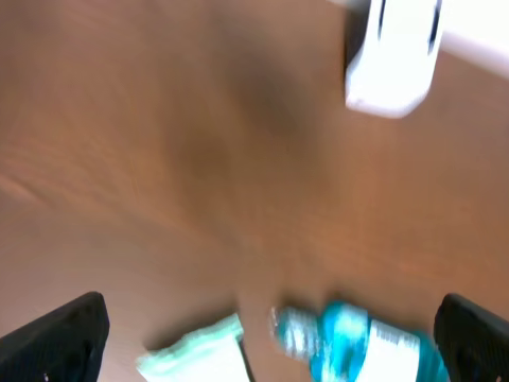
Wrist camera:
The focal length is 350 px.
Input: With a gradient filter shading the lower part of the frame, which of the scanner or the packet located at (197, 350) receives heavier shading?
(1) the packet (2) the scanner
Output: (1)
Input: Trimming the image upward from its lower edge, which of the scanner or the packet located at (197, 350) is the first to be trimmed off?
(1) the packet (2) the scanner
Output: (1)
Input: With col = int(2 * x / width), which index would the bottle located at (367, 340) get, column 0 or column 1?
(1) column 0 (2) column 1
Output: (2)
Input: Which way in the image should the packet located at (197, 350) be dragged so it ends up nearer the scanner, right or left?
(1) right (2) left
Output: (1)
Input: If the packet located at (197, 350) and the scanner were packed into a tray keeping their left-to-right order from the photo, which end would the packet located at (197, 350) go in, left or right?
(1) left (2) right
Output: (1)
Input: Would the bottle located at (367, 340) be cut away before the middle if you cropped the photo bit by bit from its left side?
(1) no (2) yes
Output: (1)
